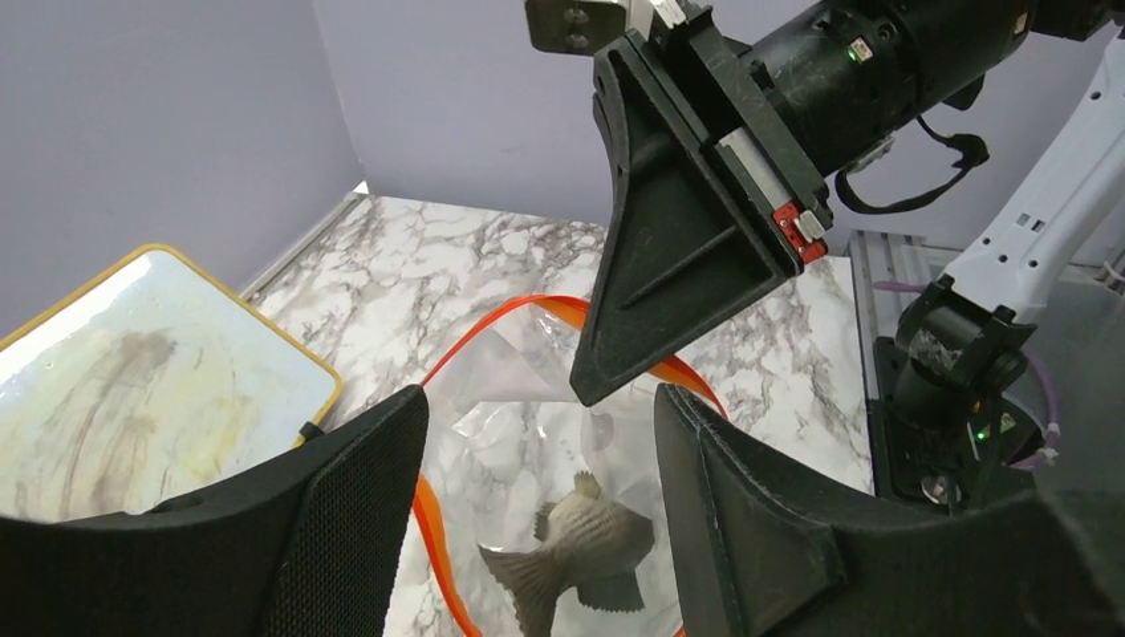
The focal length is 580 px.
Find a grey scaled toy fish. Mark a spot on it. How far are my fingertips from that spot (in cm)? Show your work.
Where the fingertips would meet: at (539, 397), depth ≈ 14.9 cm
Grey scaled toy fish: at (596, 536), depth ≈ 20.7 cm
Ahead = object depth - fingertip depth = 20.7 - 14.9 = 5.8 cm
Right of the fingertips ≈ 1.8 cm
Down from the fingertips ≈ 5.8 cm
Distance = √(ahead² + right² + down²) = √(5.8² + 1.8² + 5.8²) = 8.4 cm
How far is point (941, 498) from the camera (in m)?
0.471
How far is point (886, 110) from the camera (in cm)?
19.5
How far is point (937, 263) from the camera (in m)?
0.714
